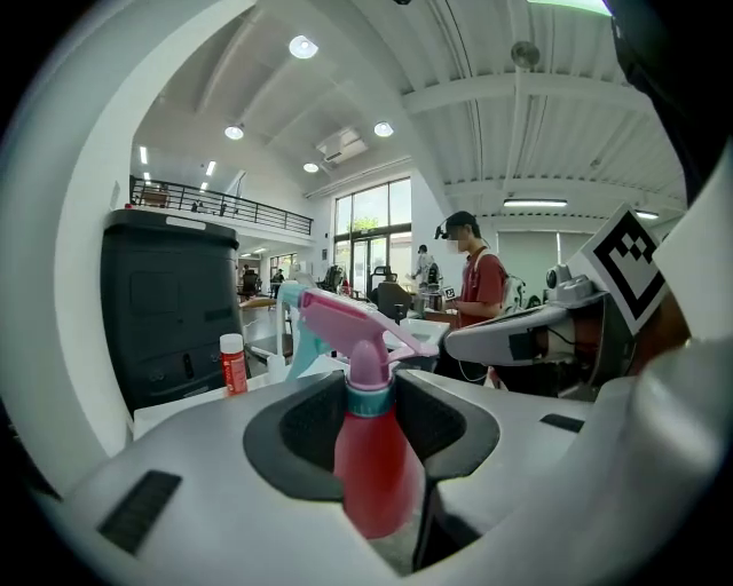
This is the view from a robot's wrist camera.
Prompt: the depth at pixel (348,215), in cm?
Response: About 631.0 cm

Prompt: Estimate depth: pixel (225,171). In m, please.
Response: About 3.846 m

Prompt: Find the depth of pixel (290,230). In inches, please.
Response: About 238.6 in

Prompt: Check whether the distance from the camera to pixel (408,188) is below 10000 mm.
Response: Yes

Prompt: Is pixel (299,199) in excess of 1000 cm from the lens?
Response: No

